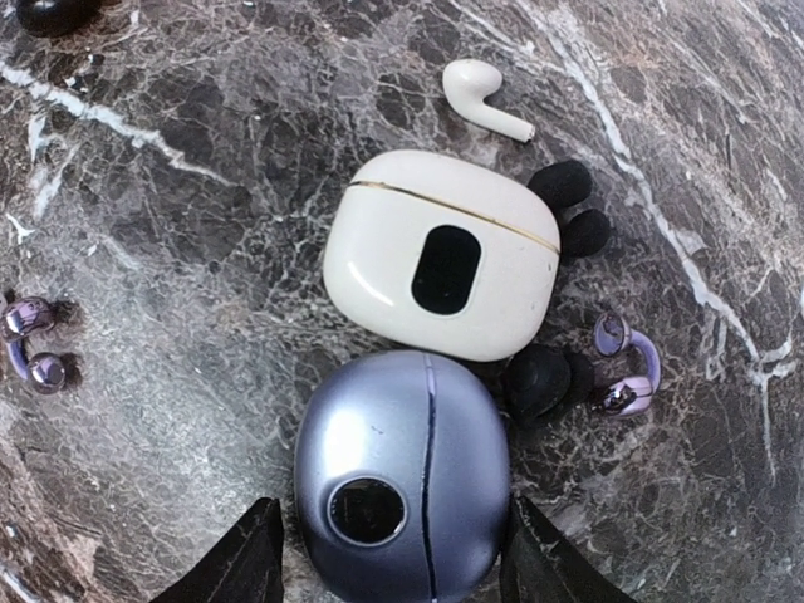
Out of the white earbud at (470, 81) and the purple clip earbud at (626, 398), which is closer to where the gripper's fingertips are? The purple clip earbud.
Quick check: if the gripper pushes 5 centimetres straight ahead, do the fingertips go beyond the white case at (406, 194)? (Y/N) Y.
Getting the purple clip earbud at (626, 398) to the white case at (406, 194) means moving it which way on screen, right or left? Left.
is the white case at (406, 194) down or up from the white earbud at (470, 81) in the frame Down.
